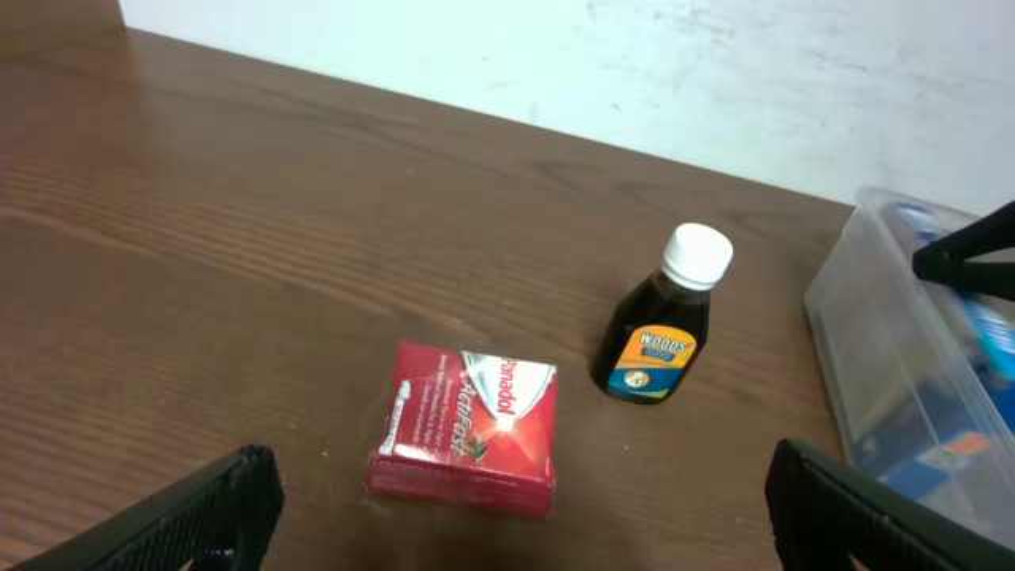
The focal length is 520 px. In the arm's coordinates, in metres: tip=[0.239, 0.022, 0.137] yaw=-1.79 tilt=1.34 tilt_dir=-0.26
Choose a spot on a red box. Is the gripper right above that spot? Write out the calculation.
Red box: at (463, 452)
Where the gripper would land: below the picture
Offset right in the picture: about 0.003 m
Offset up in the picture: about 0.079 m
Picture right, in the arm's axes = (cos(yaw), sin(yaw)) = (cos(-1.79), sin(-1.79)) = (-0.217, -0.976)
Picture up, in the arm's axes = (-sin(yaw), cos(yaw)) = (0.976, -0.217)
Move = offset right * picture right + offset up * picture up = 0.003 * (-0.217, -0.976) + 0.079 * (0.976, -0.217) = (0.076, -0.020) m
New position = tip + move = (0.239, 0.022) + (0.076, -0.020) = (0.315, 0.002) m
Distance to move = sqrt(0.076^2 + (-0.020)^2) = 0.079 m
Lined up (within 0.02 m)? 0.079 >= 0.02, so no
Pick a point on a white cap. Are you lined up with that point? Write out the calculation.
White cap: at (700, 248)
Where the gripper would land: below the picture
Offset right in the picture: about 0.102 m
Offset up in the picture: about 0.155 m
Picture right, in the arm's axes = (cos(yaw), sin(yaw)) = (cos(-1.79), sin(-1.79)) = (-0.217, -0.976)
Picture up, in the arm's axes = (-sin(yaw), cos(yaw)) = (0.976, -0.217)
Move = offset right * picture right + offset up * picture up = 0.102 * (-0.217, -0.976) + 0.155 * (0.976, -0.217) = (0.129, -0.133) m
New position = tip + move = (0.239, 0.022) + (0.129, -0.133) = (0.368, -0.111) m
Distance to move = sqrt(0.129^2 + (-0.133)^2) = 0.185 m
Lined up (within 0.02 m)? 0.185 >= 0.02, so no
